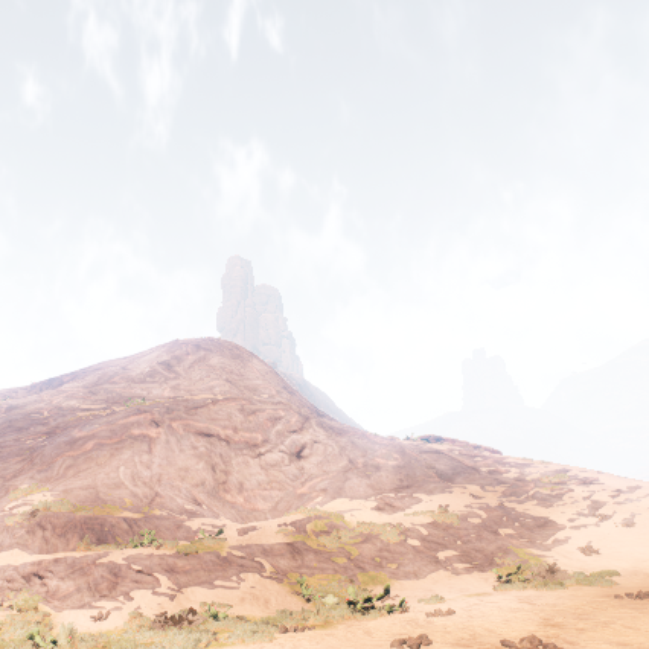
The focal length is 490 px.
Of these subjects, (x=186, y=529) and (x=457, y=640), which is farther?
(x=186, y=529)

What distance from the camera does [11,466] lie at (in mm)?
19894

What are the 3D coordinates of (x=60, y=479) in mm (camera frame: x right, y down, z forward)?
(-11016, 6529, 18724)

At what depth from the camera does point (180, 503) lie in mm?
18429

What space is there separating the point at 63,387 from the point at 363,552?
32212 mm

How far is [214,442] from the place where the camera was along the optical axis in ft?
77.7

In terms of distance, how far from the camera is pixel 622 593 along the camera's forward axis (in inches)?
418

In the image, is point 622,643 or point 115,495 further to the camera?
point 115,495

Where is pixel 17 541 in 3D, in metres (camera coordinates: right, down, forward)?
(-9.59, 6.83, 13.70)

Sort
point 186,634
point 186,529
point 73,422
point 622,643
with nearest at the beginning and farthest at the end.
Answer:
point 622,643, point 186,634, point 186,529, point 73,422

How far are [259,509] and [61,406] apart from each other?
18.9 meters

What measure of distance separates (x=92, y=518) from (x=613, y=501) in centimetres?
1989

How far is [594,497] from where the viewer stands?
20567 mm

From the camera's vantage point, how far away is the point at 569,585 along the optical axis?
1239 centimetres

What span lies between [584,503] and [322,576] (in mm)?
12508

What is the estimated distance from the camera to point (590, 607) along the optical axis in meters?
9.31

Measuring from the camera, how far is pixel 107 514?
16.1 metres

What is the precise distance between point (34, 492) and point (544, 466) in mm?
23573

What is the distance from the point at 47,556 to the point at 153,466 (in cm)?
813

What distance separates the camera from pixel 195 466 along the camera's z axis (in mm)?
21527

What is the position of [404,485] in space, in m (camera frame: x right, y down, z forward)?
(3.64, 7.64, 22.31)

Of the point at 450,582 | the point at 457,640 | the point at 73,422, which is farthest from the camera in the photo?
the point at 73,422

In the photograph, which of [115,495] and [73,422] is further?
[73,422]
